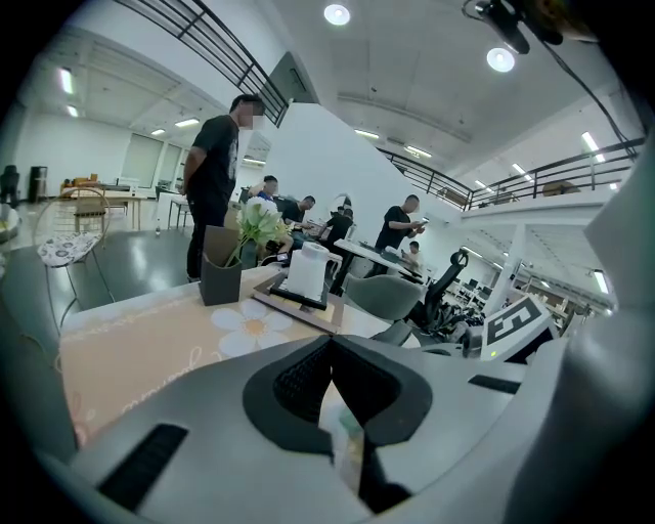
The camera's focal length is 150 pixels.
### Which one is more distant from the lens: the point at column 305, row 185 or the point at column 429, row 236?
point at column 429, row 236

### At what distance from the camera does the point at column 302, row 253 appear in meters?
0.39

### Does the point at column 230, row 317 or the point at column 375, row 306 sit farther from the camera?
point at column 375, row 306

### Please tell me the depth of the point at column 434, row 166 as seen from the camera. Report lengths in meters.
4.35

